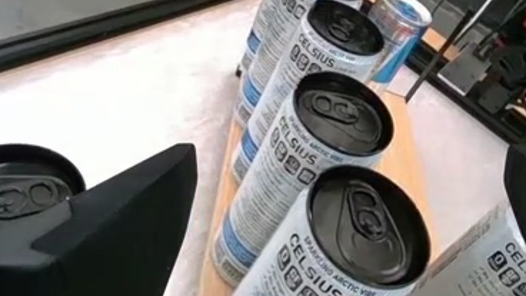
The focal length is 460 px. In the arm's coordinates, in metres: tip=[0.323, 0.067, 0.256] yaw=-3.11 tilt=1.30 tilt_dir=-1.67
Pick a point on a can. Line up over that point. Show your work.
Can: at (340, 265)
Going straight down, the gripper lands: below the image
Offset right in the image: about 0.034 m
Offset up in the image: about 0.019 m
Image right, in the arm's axes = (cos(yaw), sin(yaw)) = (cos(-3.11), sin(-3.11)) = (-1.000, -0.032)
Image up, in the arm's axes = (-sin(yaw), cos(yaw)) = (0.032, -1.000)
Move = offset right * image right + offset up * image up = 0.034 * (-1.000, -0.032) + 0.019 * (0.032, -1.000) = (-0.033, -0.020) m
New position = tip + move = (0.323, 0.067) + (-0.033, -0.020) = (0.290, 0.047) m
Distance to move = sqrt((-0.033)^2 + (-0.020)^2) = 0.039 m
Lined up already (within 0.02 m)? 0.039 >= 0.02, so no
